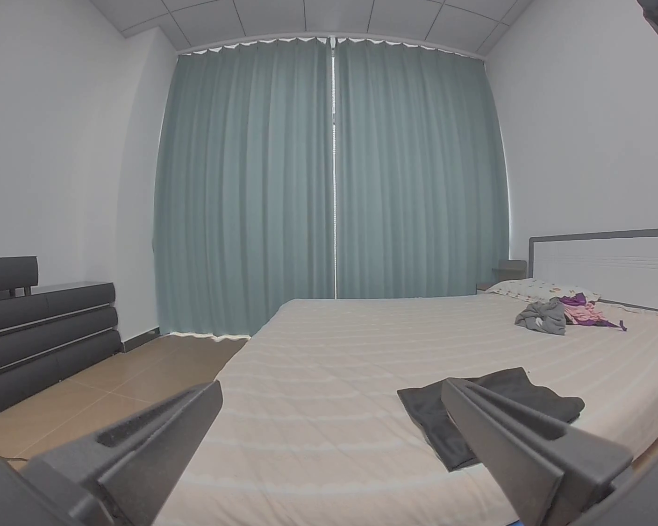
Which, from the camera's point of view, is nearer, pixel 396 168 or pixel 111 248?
pixel 111 248

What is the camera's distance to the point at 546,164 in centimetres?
145.5

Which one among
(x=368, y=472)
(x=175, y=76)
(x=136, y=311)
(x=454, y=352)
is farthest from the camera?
(x=175, y=76)

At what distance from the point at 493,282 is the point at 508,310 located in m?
1.069

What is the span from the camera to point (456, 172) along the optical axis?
196.7 centimetres

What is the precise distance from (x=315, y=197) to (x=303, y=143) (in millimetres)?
489

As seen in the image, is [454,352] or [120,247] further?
[120,247]

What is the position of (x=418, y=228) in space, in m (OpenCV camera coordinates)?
(0.754, -0.296, 1.968)

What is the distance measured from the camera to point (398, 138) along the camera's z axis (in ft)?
6.387

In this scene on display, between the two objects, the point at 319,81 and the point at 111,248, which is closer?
the point at 111,248

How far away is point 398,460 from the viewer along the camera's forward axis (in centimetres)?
28.3

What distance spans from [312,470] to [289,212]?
5.970 ft

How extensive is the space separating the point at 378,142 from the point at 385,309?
1.445 m

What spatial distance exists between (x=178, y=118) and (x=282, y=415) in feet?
8.566

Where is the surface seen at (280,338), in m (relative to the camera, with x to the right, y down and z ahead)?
(-0.176, 0.270, 0.840)

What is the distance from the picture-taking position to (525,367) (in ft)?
1.665

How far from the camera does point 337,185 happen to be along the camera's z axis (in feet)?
6.346

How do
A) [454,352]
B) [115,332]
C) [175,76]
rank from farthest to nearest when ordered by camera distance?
[175,76]
[115,332]
[454,352]

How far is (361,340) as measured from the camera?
81.6cm

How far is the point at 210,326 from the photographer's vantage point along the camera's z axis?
6.427 feet

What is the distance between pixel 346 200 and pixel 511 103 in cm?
191.6

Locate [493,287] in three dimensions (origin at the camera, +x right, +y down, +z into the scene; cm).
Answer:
(130.4, 19.0, 169.4)

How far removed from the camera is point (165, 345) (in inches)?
67.30
